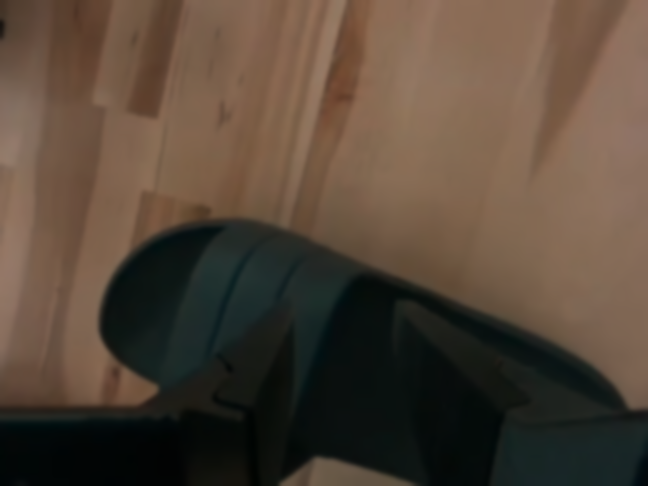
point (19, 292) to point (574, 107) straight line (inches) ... 12.6
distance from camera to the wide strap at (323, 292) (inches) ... 6.5
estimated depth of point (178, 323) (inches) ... 7.4
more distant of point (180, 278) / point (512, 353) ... point (180, 278)
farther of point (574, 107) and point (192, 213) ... point (192, 213)
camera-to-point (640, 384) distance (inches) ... 7.8
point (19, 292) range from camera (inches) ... 10.3
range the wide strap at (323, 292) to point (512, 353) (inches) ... 3.3
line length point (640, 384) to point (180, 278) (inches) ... 8.7
